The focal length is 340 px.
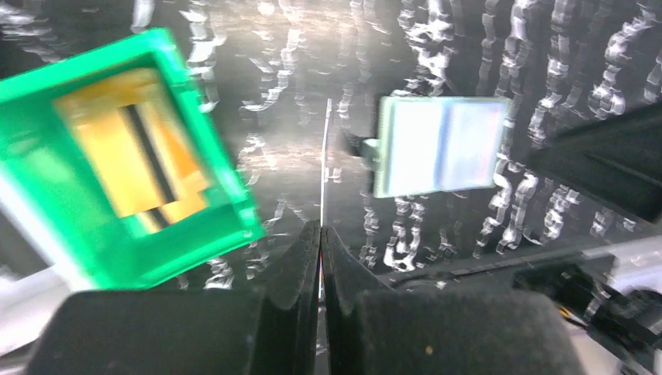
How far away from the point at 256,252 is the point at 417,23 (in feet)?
0.888

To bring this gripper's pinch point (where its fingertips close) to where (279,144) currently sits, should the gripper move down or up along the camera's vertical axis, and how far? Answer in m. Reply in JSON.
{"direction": "up", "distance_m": 0.060}

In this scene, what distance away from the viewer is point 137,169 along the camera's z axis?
10.22 inches

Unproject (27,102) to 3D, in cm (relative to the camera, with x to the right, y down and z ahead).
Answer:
(-19.5, -5.8, 21.9)

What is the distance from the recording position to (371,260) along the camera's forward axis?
15.69 inches

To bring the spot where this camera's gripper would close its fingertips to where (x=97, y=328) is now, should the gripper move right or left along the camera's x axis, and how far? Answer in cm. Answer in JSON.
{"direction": "left", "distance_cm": 1.9}

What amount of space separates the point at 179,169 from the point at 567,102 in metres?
0.459

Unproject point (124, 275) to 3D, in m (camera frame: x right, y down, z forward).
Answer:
(-0.158, 0.066, 0.263)

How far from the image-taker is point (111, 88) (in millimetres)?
242

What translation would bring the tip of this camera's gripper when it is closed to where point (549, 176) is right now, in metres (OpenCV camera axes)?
(0.143, -0.027, 0.059)

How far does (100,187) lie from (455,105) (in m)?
0.341

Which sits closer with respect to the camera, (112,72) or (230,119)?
(112,72)

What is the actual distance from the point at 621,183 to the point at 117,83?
328 mm

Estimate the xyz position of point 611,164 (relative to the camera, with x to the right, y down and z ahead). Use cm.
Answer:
(16.0, -1.5, 18.6)

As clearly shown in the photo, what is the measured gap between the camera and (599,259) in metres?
0.521

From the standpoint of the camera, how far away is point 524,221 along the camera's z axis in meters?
0.475

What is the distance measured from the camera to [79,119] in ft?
0.777

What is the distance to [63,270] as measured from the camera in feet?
0.894

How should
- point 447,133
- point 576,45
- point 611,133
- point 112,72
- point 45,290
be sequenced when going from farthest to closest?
1. point 576,45
2. point 447,133
3. point 45,290
4. point 112,72
5. point 611,133

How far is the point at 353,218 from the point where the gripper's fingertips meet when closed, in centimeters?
22.1

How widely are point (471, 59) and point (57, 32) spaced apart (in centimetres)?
35.8

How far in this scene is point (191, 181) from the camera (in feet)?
0.927

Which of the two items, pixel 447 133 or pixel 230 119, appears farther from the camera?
pixel 447 133

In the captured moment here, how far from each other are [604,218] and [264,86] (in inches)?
22.72

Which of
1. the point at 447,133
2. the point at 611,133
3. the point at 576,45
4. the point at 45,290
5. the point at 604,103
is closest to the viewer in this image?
the point at 611,133

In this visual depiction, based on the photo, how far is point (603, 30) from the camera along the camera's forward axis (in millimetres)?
401
